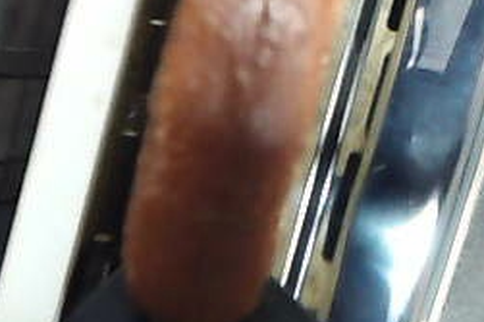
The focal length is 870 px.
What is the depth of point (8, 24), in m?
0.236
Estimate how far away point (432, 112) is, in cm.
15.5
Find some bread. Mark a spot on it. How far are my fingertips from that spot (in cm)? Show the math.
Where the fingertips would meet: pixel (191, 265), depth ≈ 13.3 cm
Bread: pixel (257, 29), depth ≈ 8.9 cm
Ahead = object depth - fingertip depth = 8.9 - 13.3 = -4.4 cm
Right of the fingertips ≈ 0.7 cm
Down from the fingertips ≈ -3.3 cm
Total distance = sqrt(ahead^2 + right^2 + down^2) = sqrt((-4.4)^2 + 0.7^2 + (-3.3)^2) = 5.5 cm
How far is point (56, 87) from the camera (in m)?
0.188
